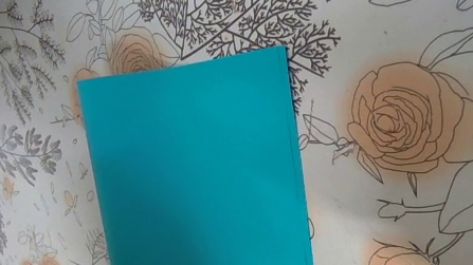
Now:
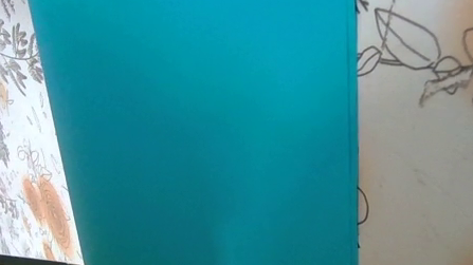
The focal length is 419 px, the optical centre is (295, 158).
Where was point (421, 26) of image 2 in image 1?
[327, 123]
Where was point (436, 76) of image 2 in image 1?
[338, 147]
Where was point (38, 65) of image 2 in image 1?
[52, 160]
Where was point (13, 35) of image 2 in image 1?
[26, 137]
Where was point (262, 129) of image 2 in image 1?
[244, 187]
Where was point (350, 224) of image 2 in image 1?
[305, 240]
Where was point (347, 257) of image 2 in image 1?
[305, 262]
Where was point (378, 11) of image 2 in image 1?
[304, 115]
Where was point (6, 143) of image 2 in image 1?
[5, 231]
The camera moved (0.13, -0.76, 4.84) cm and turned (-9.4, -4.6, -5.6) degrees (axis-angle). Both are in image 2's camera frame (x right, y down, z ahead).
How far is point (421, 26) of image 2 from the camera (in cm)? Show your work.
Match in image 1: (327, 123)
Lens distortion: small
With the camera's turn undone = (327, 123) rotated by (9.4, 4.6, 5.6) degrees = (369, 57)
Shift in x = 369 - 421 = -52 px
Pixels from centre = 369 - 295 = 74 px
Depth = (focal length · move right - pixels from centre · move ahead) / shift = (419 · 0.13 - 74 · 4.84) / (-52) = (54.47 - 358.16) / (-52) = -303.69 / (-52) = 5.8 cm
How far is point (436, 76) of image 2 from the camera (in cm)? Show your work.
Match in image 1: (338, 147)
Lens distortion: small
With the camera's turn undone = (338, 147) rotated by (9.4, 4.6, 5.6) degrees = (378, 83)
Shift in x = 378 - 436 = -58 px
Pixels from centre = 378 - 295 = 83 px
Depth = (focal length · move right - pixels from centre · move ahead) / shift = (419 · 0.13 - 83 · 4.84) / (-58) = (54.47 - 401.72) / (-58) = -347.25 / (-58) = 6.0 cm
